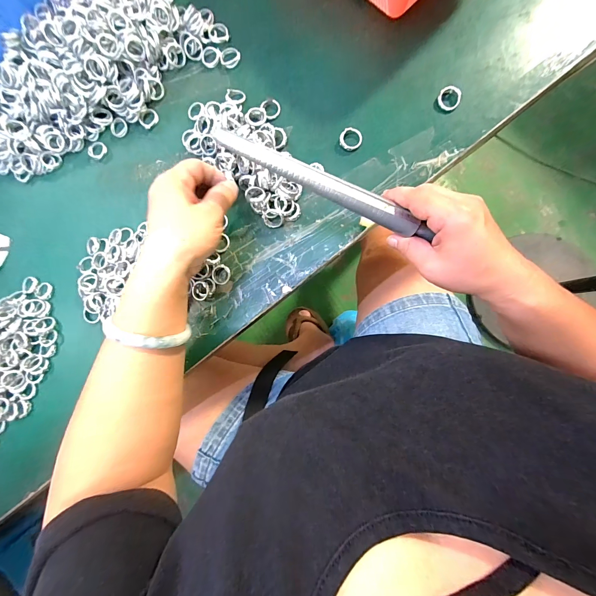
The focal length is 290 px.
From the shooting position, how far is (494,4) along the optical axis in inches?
11.43

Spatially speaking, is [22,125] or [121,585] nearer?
[121,585]

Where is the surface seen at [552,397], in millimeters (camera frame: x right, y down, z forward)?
(142, 55, 161)

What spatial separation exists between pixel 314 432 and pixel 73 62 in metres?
0.47

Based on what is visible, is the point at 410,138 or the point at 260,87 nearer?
the point at 410,138

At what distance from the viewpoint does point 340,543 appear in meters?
0.14

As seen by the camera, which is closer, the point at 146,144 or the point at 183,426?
the point at 146,144

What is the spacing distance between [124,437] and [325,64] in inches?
16.31

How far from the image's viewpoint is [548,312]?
0.23m

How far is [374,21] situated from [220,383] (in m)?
0.53

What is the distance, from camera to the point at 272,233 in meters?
0.31

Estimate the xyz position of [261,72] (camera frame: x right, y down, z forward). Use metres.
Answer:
(-0.041, -0.258, 0.329)

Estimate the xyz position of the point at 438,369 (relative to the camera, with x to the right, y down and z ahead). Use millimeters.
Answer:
(98, 50, 199)

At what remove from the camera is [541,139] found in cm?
94.8

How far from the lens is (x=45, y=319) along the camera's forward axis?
34.6 cm

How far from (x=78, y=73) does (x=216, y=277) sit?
0.919ft

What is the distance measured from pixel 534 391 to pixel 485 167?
102.5 cm

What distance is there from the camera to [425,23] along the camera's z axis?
0.30 metres

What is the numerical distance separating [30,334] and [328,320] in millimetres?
794

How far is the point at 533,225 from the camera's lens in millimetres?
927

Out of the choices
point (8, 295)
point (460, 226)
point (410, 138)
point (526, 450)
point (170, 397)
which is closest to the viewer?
point (526, 450)

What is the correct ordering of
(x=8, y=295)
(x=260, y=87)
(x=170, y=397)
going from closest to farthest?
(x=170, y=397) < (x=260, y=87) < (x=8, y=295)

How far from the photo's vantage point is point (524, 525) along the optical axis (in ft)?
0.42
